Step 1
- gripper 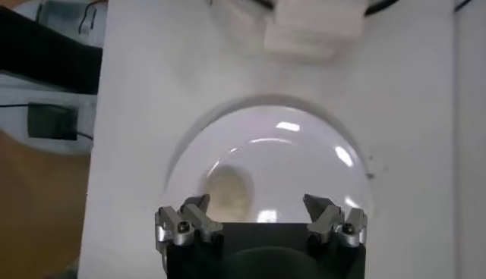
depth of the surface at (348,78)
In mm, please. 401
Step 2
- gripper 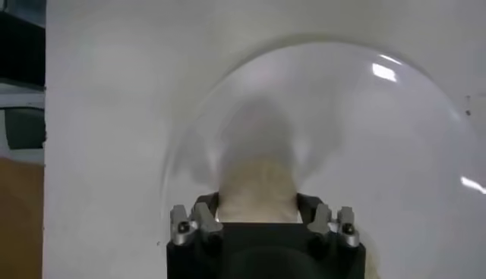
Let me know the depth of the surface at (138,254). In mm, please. 248
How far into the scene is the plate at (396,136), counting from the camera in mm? 253
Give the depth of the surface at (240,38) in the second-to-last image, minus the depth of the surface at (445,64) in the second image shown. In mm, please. 128
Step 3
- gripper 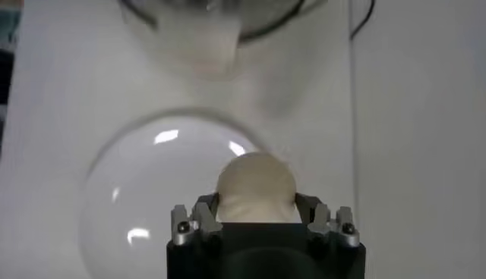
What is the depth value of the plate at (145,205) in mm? 395
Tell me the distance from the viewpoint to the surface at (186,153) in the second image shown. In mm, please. 242
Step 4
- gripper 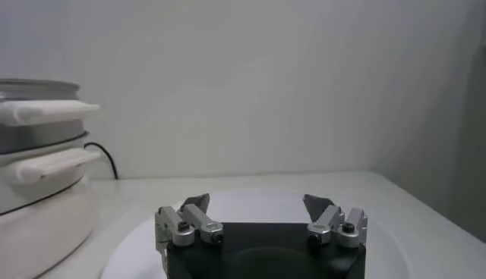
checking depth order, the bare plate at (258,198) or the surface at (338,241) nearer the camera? surface at (338,241)
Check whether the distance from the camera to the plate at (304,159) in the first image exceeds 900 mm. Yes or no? no
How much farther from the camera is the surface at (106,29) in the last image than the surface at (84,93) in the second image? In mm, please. 316
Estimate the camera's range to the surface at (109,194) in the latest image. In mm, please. 532
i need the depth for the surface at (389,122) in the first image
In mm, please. 400
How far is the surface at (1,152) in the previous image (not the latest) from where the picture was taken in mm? 369
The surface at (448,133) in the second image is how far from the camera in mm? 237
